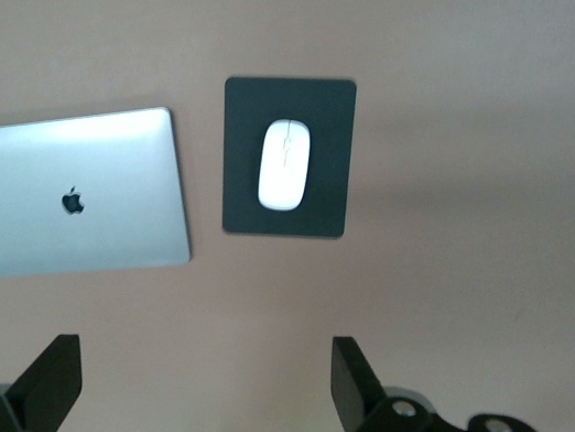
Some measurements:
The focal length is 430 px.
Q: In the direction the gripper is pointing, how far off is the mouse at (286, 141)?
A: Still 37.8 centimeters.
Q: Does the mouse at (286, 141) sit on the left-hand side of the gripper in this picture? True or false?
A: false
